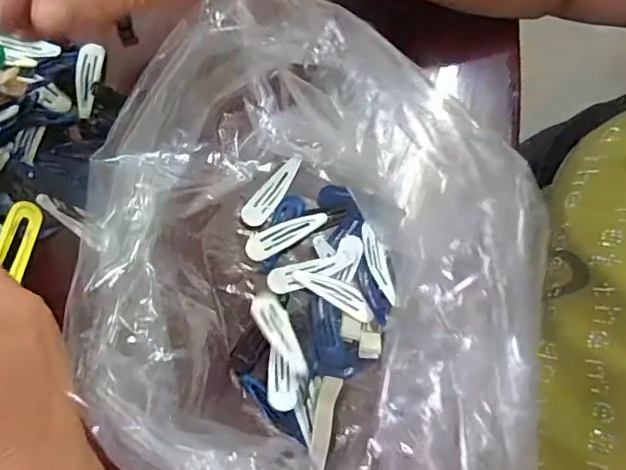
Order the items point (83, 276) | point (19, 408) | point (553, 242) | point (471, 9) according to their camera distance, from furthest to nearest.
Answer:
point (471, 9)
point (553, 242)
point (83, 276)
point (19, 408)

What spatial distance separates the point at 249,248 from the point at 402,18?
174 millimetres

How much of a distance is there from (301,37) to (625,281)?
171mm

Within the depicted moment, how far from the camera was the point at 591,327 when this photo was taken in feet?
0.78

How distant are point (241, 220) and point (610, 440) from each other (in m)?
0.19

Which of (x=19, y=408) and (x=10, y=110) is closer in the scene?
(x=19, y=408)

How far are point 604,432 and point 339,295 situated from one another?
124 millimetres

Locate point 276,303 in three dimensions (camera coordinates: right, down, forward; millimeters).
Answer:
(-19, 35, 263)

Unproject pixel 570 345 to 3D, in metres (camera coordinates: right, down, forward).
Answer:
(0.118, 0.051, 0.245)

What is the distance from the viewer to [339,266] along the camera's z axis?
266 mm

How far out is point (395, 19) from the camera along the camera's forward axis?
324 mm

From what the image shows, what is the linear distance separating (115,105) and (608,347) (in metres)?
0.27

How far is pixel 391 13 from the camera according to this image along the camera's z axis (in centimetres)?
32.1

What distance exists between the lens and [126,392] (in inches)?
7.56

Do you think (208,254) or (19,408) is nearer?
(19,408)

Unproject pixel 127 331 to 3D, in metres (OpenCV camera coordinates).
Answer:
(-0.075, 0.039, 0.204)

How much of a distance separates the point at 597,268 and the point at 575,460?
0.08 metres

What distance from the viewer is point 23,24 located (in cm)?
19.7

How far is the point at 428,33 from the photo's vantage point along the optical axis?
334 millimetres

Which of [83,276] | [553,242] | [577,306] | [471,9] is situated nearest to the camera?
[83,276]

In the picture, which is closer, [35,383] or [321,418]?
[35,383]

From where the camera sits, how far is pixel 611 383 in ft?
0.72

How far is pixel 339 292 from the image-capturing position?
0.26 meters
